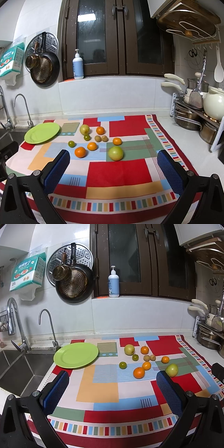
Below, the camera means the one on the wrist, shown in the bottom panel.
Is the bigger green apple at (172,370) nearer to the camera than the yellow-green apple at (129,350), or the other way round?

the bigger green apple

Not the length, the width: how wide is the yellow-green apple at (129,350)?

about 4.9 centimeters

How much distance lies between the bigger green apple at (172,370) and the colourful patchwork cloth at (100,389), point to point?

about 25.5 centimeters

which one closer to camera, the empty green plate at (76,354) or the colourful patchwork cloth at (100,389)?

the colourful patchwork cloth

